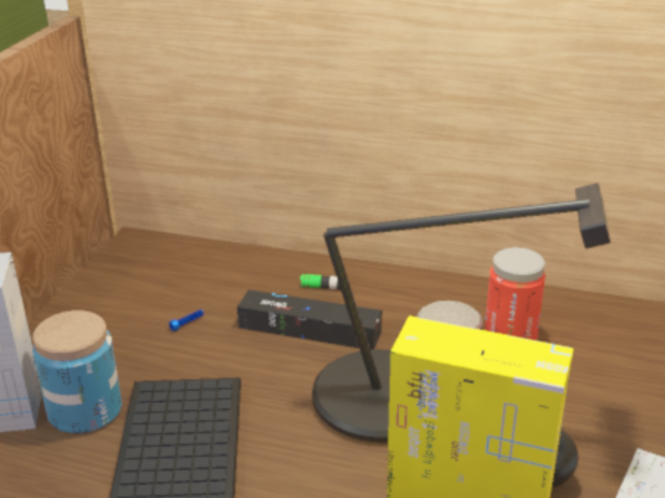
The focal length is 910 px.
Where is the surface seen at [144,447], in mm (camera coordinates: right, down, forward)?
(-207, 219, 998)

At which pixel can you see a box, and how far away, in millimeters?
[306, 319], 1179 millimeters

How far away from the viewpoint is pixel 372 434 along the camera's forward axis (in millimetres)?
1016

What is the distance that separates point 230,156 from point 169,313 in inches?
10.08

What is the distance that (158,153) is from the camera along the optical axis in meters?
1.38

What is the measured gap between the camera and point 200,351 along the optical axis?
1.18 meters

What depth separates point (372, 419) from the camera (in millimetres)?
1033

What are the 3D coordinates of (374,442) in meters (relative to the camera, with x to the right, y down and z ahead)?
(0.047, 0.220, 1.026)

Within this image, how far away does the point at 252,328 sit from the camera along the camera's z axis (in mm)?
1213

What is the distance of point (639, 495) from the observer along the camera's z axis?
0.94 meters

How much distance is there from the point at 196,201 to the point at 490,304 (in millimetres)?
503

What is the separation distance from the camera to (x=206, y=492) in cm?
94.2

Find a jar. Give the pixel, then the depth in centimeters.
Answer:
(77, 372), 99.4 centimeters

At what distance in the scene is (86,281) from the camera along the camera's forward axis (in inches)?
52.23

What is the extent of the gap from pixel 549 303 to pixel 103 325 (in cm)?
61.0

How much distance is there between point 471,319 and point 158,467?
0.44m
